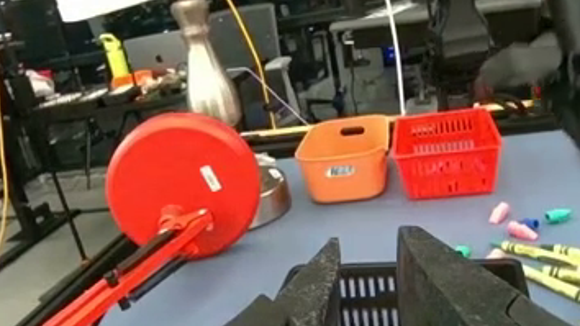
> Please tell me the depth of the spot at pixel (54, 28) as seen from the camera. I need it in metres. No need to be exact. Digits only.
2.5
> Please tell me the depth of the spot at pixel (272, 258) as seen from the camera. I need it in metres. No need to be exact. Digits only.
0.5
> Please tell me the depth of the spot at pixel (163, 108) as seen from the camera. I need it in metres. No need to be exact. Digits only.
2.0
